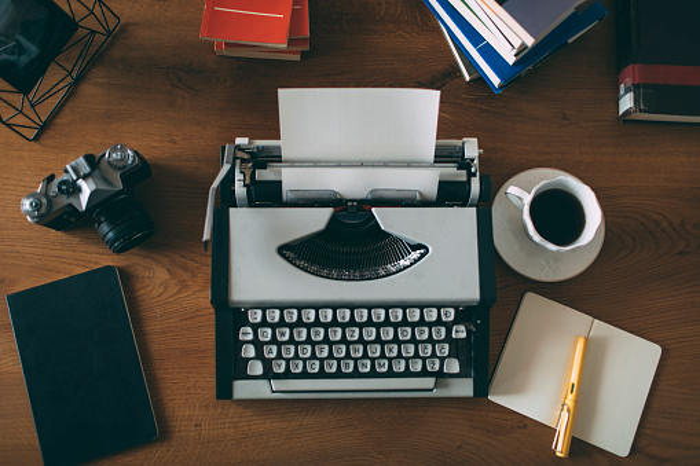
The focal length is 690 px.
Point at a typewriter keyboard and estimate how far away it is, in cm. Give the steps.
Pixel: (352, 342)
Edge pixels: (237, 345), (471, 342)
Apparent size = √((471 − 237)² + (345 − 342)²) = 234 px
Actual size ≈ 26.4 cm
Distance = focal length × actual size ÷ apparent size = 690 × 26.4 ÷ 234 = 77.8 cm
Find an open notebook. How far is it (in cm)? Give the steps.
Pixel: (553, 366)
Edge pixels: (506, 338), (642, 407)
Apparent size = √((642 − 506)² + (407 − 338)²) = 153 px
Actual size ≈ 18.0 cm
Distance = focal length × actual size ÷ apparent size = 690 × 18.0 ÷ 153 = 81.2 cm
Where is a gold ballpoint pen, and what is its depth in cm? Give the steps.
Pixel: (570, 402)
Edge pixels: (559, 455), (583, 337)
Apparent size = √((583 − 559)² + (455 − 337)²) = 120 px
Actual size ≈ 13.9 cm
Distance = focal length × actual size ÷ apparent size = 690 × 13.9 ÷ 120 = 79.9 cm
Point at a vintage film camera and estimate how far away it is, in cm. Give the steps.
Pixel: (96, 197)
Edge pixels: (22, 198), (138, 201)
Apparent size = √((138 − 22)² + (201 − 198)²) = 116 px
Actual size ≈ 12.9 cm
Distance = focal length × actual size ÷ apparent size = 690 × 12.9 ÷ 116 = 76.7 cm
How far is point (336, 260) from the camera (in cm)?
78.0
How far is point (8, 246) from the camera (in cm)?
82.2
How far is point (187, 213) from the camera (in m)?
0.834
